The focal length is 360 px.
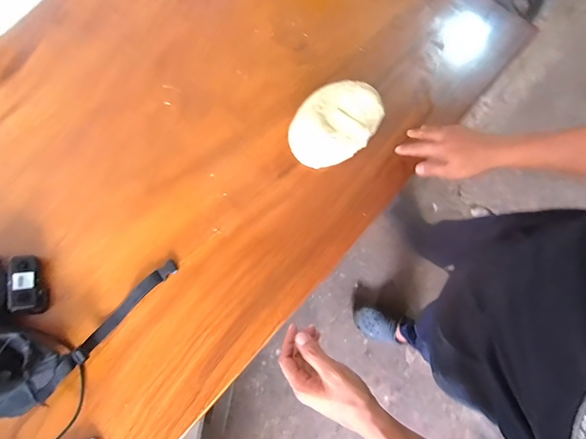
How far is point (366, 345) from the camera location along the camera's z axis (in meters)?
1.398

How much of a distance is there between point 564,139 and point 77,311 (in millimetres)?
848

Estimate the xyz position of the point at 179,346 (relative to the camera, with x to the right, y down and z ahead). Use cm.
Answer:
(-21.3, 23.8, 66.7)

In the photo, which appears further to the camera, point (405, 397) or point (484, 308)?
point (405, 397)

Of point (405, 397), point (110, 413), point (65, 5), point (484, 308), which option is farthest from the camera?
point (405, 397)

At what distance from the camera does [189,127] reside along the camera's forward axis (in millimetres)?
768

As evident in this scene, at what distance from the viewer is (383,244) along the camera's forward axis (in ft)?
4.773

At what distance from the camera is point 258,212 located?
0.723 metres

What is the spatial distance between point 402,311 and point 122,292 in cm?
106.1

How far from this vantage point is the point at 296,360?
1.462 ft

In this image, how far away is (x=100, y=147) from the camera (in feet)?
2.449

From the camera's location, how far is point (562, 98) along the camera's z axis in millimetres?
1522

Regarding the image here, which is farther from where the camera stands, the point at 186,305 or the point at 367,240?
the point at 367,240

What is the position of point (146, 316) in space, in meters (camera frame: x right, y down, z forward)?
(-0.277, 0.183, 0.672)

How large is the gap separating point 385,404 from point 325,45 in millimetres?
1235

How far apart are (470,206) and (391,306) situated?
1.744ft

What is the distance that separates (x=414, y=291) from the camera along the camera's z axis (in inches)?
55.41

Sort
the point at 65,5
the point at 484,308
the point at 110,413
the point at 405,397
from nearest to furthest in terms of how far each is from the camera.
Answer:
the point at 484,308 → the point at 110,413 → the point at 65,5 → the point at 405,397

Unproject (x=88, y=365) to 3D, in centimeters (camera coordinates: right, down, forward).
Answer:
(-38.1, 27.2, 66.3)

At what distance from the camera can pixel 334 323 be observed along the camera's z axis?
1.415 meters

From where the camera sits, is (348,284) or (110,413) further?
(348,284)

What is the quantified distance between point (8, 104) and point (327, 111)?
2.297ft

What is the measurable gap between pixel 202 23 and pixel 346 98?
393mm
